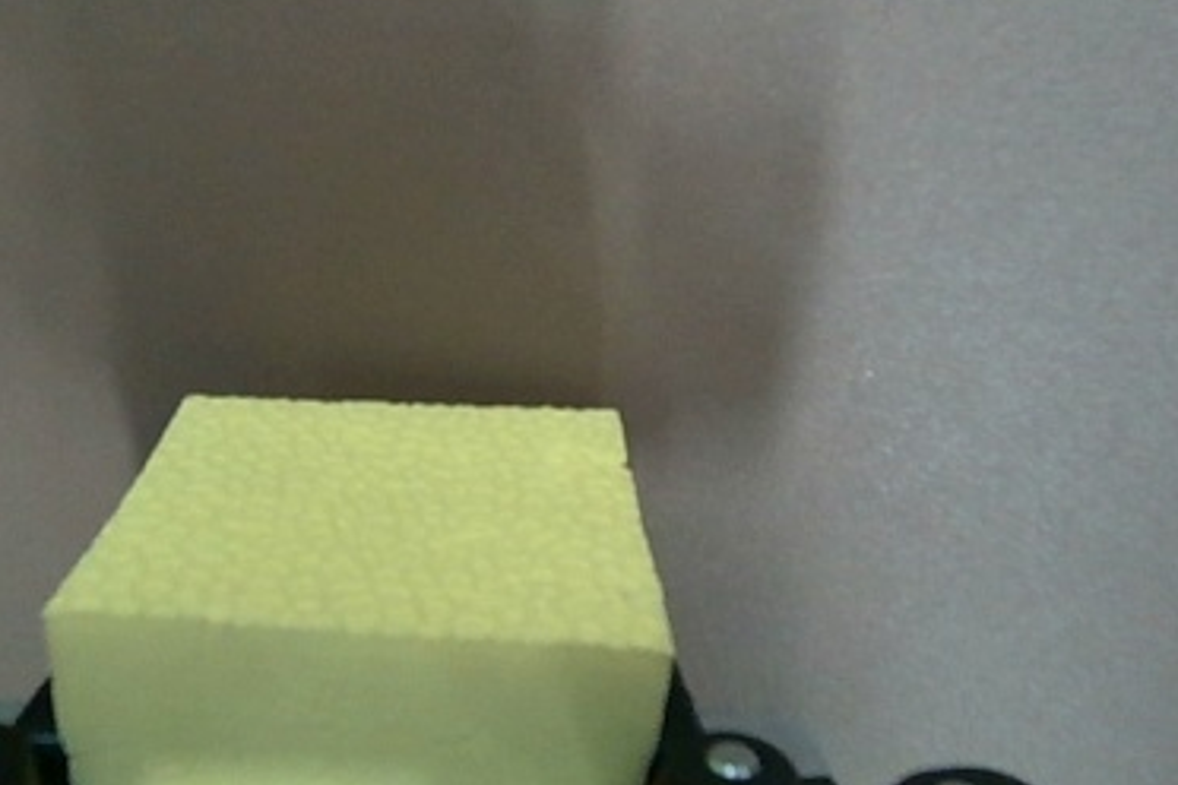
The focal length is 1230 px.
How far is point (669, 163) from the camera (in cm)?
16.4
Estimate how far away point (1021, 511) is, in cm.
16.8
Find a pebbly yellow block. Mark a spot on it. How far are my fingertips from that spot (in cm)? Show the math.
Where the fingertips would meet: pixel (382, 685), depth ≈ 16.4 cm
Pebbly yellow block: pixel (362, 634), depth ≈ 11.2 cm
Forward = object depth − fingertip depth = 11.2 − 16.4 = -5.2 cm
Right of the fingertips ≈ 0.1 cm
Down from the fingertips ≈ -2.5 cm
Distance = √(forward² + right² + down²) = √((-5.2)² + 0.1² + (-2.5)²) = 5.8 cm
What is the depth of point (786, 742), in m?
0.18
